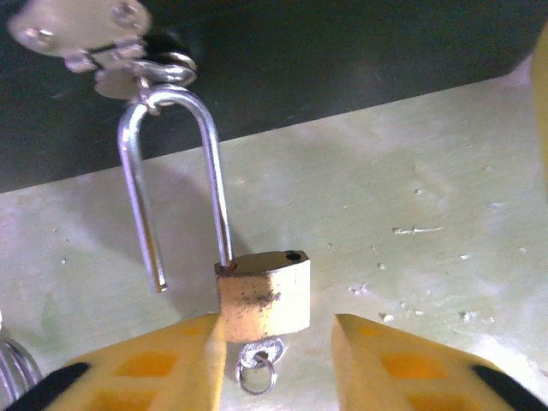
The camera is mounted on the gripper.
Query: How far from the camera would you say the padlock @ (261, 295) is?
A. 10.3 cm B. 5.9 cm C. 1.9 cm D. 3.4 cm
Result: A. 10.3 cm
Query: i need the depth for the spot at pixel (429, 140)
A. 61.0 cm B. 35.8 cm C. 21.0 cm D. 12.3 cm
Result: D. 12.3 cm
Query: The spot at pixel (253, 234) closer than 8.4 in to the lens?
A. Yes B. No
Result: A. Yes
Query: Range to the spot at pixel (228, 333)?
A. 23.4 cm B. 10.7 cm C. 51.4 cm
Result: B. 10.7 cm
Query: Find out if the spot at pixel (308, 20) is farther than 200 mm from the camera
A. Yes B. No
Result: B. No
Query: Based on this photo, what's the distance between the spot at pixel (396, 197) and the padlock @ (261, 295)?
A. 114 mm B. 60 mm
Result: B. 60 mm
